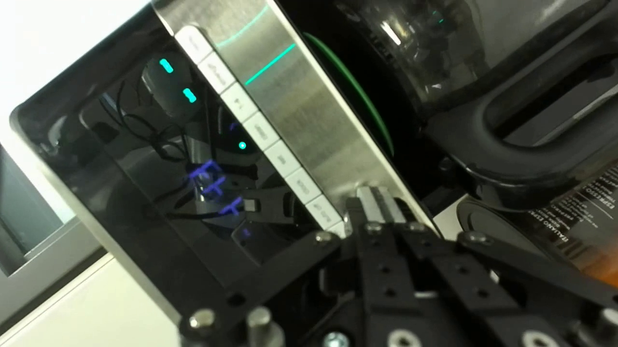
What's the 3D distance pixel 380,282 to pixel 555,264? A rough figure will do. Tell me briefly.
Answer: Straight line: 0.06 m.
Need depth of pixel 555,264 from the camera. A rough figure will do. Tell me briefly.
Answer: The camera is 0.11 m from pixel 555,264.
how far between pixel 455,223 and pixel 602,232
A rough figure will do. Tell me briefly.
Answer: 0.14 m or so.
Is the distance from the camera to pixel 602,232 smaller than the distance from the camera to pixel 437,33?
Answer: no
